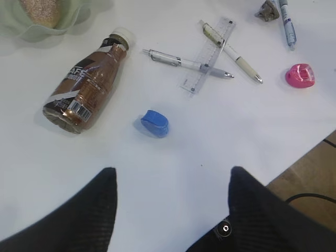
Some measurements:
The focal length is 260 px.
<question>How wide should I open the fingers to get around the blue sharpener at [154, 123]?
1) 1.5 inches
2) 3.3 inches</question>
<answer>1)</answer>
<question>how far away is the blue sharpener at [154, 123] from the camera in this shot
1) 18.8 inches
2) 13.0 inches</question>
<answer>2)</answer>
